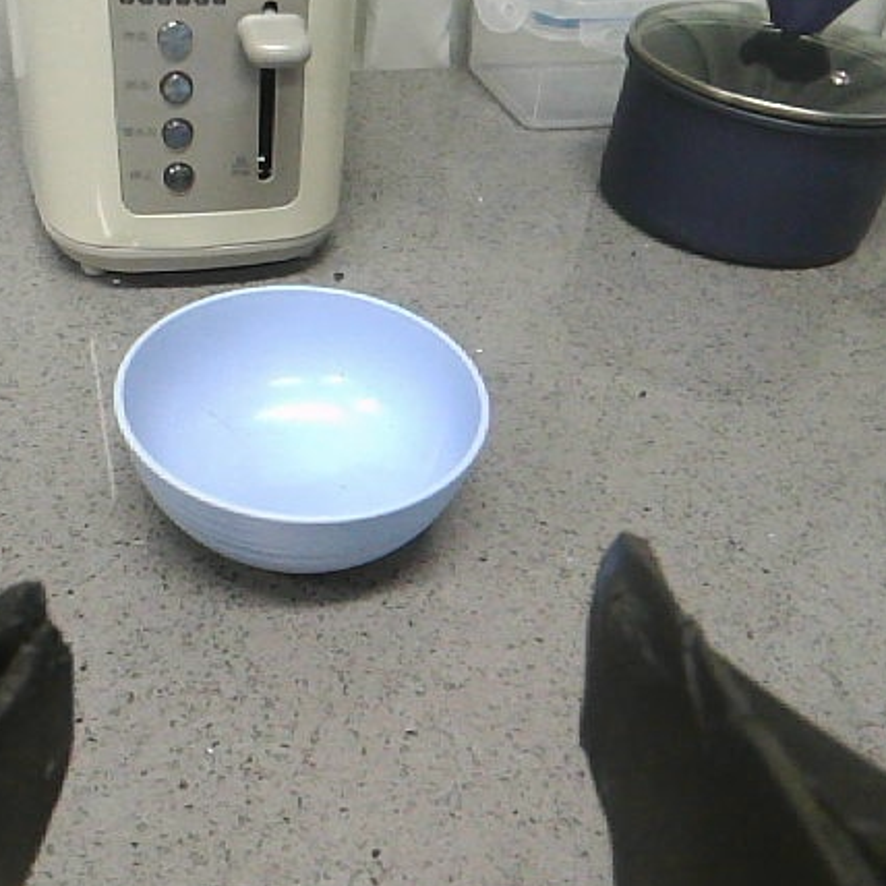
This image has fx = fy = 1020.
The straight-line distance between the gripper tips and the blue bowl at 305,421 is 30.2cm.
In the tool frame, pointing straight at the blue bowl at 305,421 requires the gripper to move down.
